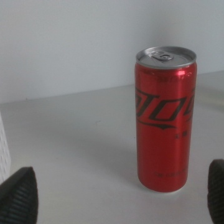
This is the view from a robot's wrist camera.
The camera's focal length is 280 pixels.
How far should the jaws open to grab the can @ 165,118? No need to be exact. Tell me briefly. 5 centimetres or so.
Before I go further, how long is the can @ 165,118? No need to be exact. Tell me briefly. I'd say 16 centimetres.
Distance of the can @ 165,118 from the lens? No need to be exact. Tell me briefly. It's roughly 25 centimetres from the lens.
